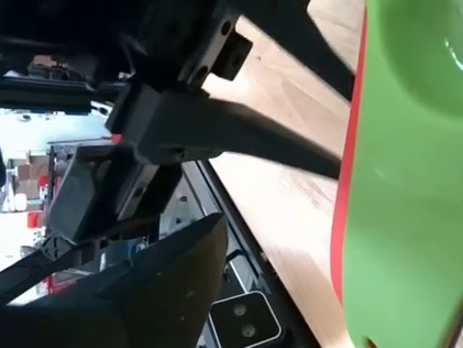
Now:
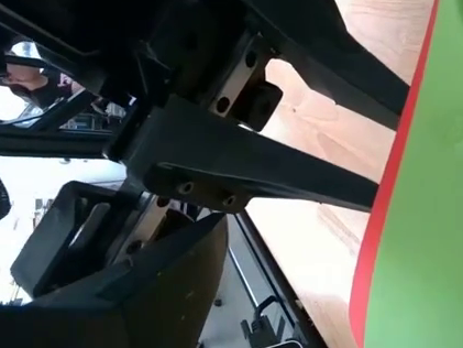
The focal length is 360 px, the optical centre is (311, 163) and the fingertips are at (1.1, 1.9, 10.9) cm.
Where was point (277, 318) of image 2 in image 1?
[242, 270]
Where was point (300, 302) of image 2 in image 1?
[265, 254]
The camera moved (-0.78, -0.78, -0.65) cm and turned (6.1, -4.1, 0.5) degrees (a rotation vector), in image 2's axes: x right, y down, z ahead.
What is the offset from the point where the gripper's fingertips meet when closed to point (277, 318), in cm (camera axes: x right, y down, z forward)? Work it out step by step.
In image 1: (242, 270)
Lens distortion: small
Without the rotation = (242, 270) rotated by (-6.1, 4.1, -0.5) degrees = (267, 312)
Parallax in x = 267 − 277 = -10 px
Pixels from centre = 267 − 311 = -44 px
Depth = (focal length × move right − pixels from centre × move ahead) / parallax = (360 × (-0.78) − (-44) × (-0.65)) / (-10) = (-280.8 − 28.6) / (-10) = -309.4 / (-10) = 30.9 cm
Right of the camera ≈ -3.0 cm
Down from the camera ≈ 13.5 cm
Offset = (right, down, depth) − fingertips = (-3.0, 13.5, 30.9) − (1.1, 1.9, 10.9) = (-4.1, 11.6, 20.0) cm
Would the fingertips close on that exact spot? no
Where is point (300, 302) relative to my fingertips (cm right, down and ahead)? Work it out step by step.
In image 1: (265, 254)
Lens distortion: small
Without the rotation = (265, 254) rotated by (-6.1, 4.1, -0.5) degrees = (291, 296)
Parallax in x = 291 − 300 = -9 px, too small to triangulate
Estimated depth ≈ 29.9 cm
Right of the camera = (x − centre x) × depth / focal length = (300 − 311) × 29.9 / 360 = -0.9 cm
Down from the camera = (y − centre y) × depth / focal length = (302 − 163) × 29.9 / 360 = 11.5 cm
Offset = (right, down, depth) − fingertips = (-0.9, 11.5, 29.9) − (1.1, 1.9, 10.9) = (-2.0, 9.6, 19.0) cm
Would the fingertips close on that exact spot? no
